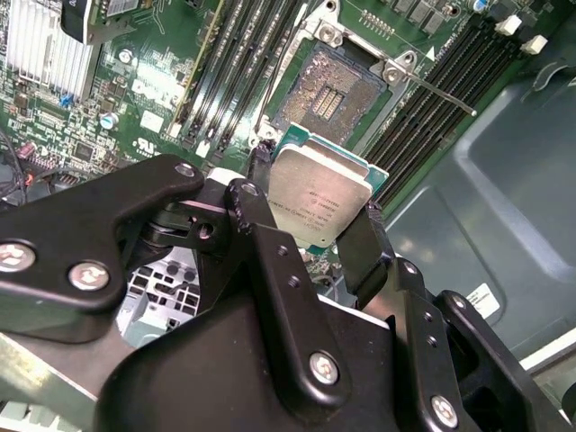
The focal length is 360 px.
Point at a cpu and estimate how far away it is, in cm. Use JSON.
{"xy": [319, 201], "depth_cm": 14.7}
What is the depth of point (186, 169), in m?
0.106
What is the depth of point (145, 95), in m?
0.227
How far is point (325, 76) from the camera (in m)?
0.217
